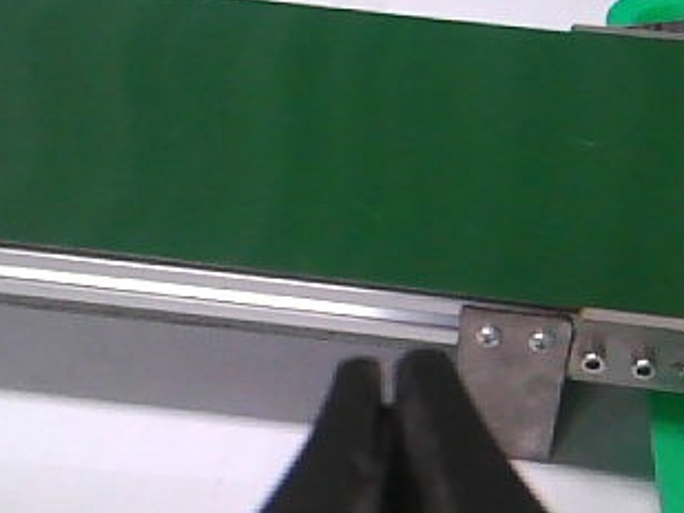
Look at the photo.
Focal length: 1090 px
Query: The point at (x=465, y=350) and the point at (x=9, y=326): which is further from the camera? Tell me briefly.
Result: The point at (x=9, y=326) is further away.
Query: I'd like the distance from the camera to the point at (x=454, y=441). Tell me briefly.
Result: Approximately 94 millimeters.
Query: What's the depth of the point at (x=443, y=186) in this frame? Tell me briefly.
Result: Approximately 363 millimeters.
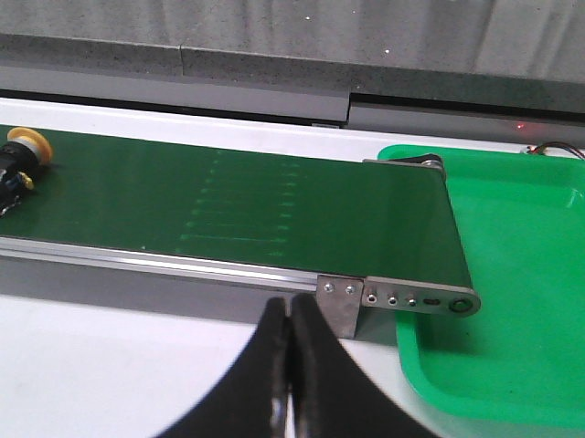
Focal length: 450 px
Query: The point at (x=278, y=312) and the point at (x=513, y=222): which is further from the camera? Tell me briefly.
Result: The point at (x=513, y=222) is further away.
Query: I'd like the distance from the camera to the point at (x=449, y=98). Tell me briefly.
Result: Approximately 578 millimeters.
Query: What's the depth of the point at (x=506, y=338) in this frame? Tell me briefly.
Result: Approximately 368 millimeters.
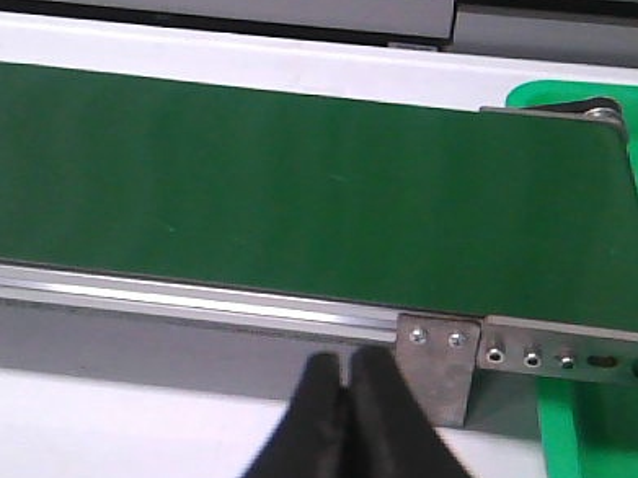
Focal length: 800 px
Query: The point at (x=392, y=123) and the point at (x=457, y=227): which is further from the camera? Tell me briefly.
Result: The point at (x=392, y=123) is further away.
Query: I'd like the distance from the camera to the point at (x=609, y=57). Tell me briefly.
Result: Approximately 613 millimeters.
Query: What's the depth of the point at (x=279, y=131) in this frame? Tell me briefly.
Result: Approximately 417 millimeters.
